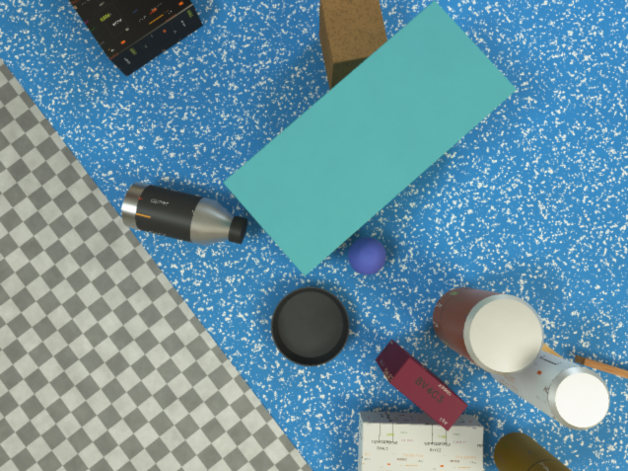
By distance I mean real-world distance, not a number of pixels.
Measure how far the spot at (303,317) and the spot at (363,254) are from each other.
Roughly 105 mm.
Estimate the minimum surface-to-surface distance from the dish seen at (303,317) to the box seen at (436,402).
Roughly 42 mm.
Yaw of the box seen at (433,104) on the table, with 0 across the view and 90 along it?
Roughly 41 degrees.
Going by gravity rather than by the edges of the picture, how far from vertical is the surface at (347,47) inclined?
Roughly 90 degrees.
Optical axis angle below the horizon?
Roughly 86 degrees.
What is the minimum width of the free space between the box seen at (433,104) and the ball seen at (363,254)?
Roughly 9 mm.
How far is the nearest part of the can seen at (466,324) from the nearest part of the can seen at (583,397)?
Roughly 8 mm.
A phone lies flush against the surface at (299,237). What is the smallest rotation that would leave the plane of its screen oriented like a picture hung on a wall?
Roughly 90 degrees.
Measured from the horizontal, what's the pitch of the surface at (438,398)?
Roughly 0 degrees.
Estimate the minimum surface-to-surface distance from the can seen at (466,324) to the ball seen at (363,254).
Roughly 78 mm.
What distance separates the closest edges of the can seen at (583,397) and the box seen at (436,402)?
Roughly 57 mm.
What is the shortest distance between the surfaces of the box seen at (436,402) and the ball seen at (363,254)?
Roughly 80 mm.
